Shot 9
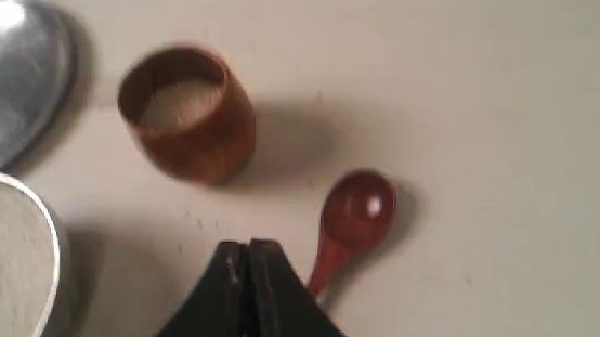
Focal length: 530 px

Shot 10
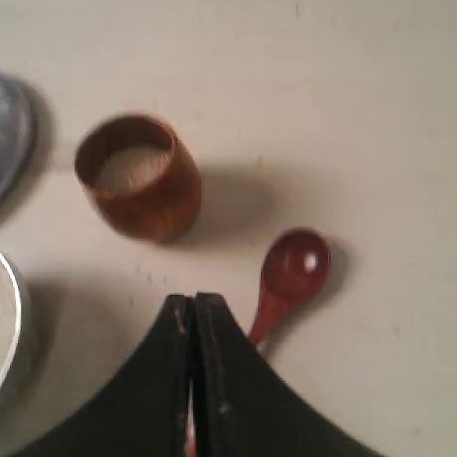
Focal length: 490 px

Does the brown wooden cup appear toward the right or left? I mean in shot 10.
left
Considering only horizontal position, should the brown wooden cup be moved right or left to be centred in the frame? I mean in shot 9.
right
